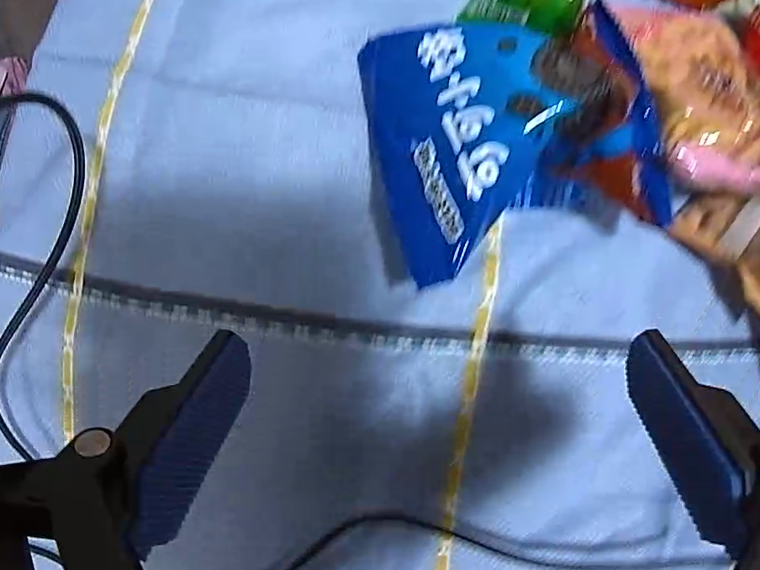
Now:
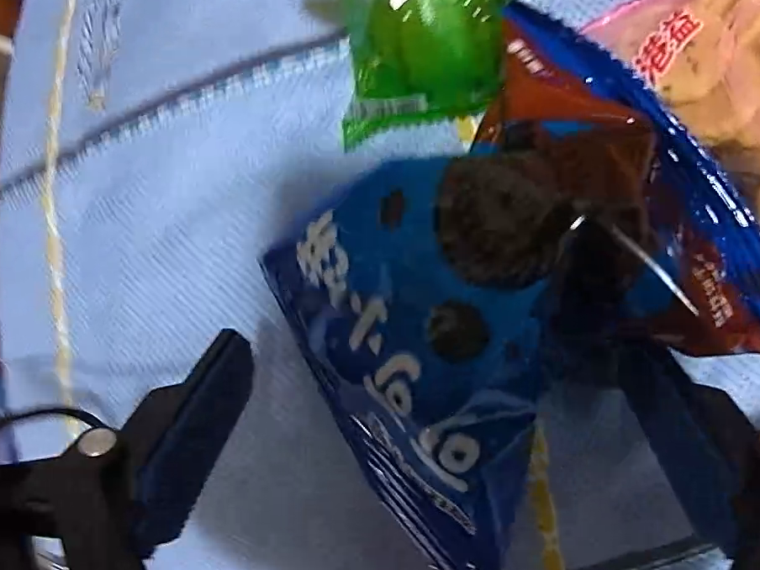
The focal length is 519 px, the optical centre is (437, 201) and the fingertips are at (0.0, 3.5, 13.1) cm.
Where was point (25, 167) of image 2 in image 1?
out of view
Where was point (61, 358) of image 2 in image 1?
[122, 65]
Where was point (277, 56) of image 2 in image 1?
out of view
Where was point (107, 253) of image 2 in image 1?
[217, 0]
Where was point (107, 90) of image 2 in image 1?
out of view
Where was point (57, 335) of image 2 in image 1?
[127, 46]
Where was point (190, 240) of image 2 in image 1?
[303, 15]
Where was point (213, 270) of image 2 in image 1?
[313, 40]
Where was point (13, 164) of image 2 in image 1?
out of view
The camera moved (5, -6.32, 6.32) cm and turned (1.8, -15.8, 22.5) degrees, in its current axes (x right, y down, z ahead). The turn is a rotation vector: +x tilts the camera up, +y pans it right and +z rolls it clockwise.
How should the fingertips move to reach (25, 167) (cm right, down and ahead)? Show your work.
Same point in image 1: out of view, so can't triangulate
Depth ~ 16.3 cm
Right of the camera ~ -17.0 cm
Down from the camera ~ -1.4 cm
From the fingertips = (right, down, depth) - fingertips = (-17.0, -1.4, 16.3) - (0.0, 3.5, 13.1) = (-17.0, -4.9, 3.2) cm
Would closing now pinch that exact spot? no
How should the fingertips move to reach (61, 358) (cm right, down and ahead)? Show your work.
Same point in image 1: (122, 65)
Lens distortion: too large to triangulate
Depth ~ 14.4 cm
Right of the camera ~ -13.5 cm
Down from the camera ~ 5.7 cm
From the fingertips = (right, down, depth) - fingertips = (-13.5, 5.7, 14.4) - (0.0, 3.5, 13.1) = (-13.5, 2.2, 1.3) cm
Would closing now pinch that exact spot? no
